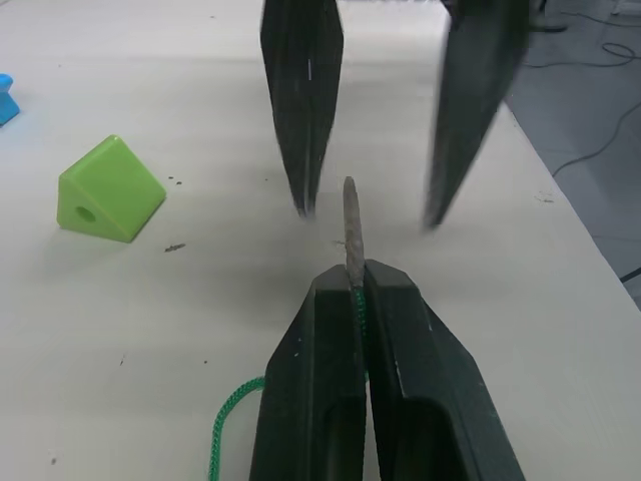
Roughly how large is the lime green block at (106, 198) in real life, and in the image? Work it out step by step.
Real span ≈ 3.8 cm
Edge pixels: (71, 230), (145, 165)
Span in the image = √((145 − 71)² + (230 − 165)²) = 98 px
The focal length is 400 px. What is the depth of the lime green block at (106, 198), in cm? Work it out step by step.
Distance = focal length × real span / span in the image = 400 × 3.8 / 98 = 15.5 cm
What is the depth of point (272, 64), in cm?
9.6
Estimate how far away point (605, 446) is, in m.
0.10
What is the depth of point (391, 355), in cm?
6.6
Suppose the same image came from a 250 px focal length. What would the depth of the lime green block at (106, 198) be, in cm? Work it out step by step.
Distance = focal length × real span / span in the image = 250 × 3.8 / 98 = 9.7 cm
